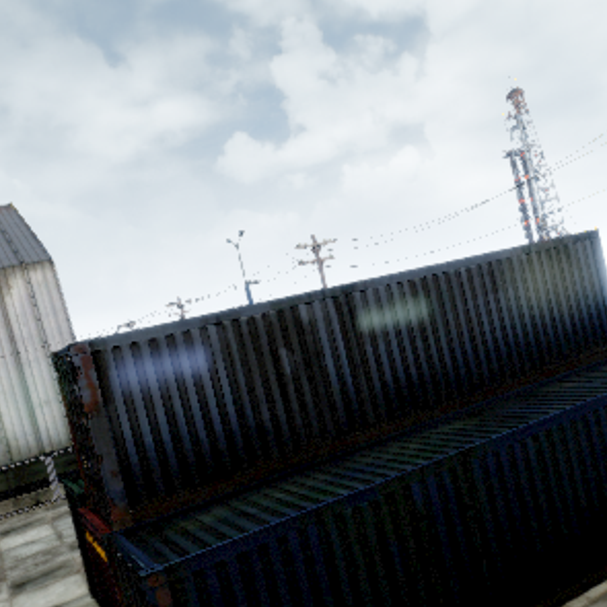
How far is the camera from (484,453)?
10.3 metres

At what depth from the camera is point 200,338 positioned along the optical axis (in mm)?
11058

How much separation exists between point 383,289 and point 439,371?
2.06 m

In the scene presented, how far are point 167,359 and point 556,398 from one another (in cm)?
750

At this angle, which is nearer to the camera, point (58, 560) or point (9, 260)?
point (58, 560)

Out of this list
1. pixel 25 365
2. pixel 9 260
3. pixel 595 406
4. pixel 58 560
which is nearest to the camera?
pixel 595 406

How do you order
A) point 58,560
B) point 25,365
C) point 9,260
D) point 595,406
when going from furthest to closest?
point 9,260, point 25,365, point 58,560, point 595,406

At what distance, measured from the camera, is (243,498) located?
34.9 feet

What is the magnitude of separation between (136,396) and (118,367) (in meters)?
0.55

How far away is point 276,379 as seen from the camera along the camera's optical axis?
1160cm

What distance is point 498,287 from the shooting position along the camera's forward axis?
14.2m

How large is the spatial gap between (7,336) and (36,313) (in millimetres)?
1784

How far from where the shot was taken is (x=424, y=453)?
427 inches

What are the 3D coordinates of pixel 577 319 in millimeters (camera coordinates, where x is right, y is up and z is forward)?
(6262, -453, 15195)

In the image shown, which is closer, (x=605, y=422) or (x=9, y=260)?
(x=605, y=422)

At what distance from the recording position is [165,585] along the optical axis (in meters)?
7.76

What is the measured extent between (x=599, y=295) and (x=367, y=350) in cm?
663

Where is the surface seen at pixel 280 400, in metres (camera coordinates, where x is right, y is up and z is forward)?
(-0.41, -1.77, 11.58)

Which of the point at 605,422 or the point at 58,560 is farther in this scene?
the point at 58,560

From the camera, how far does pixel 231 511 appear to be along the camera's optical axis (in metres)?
10.1

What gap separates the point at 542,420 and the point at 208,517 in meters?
5.67

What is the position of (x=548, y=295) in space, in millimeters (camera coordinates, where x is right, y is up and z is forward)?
(5486, 111, 14903)

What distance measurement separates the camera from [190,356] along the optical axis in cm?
1095
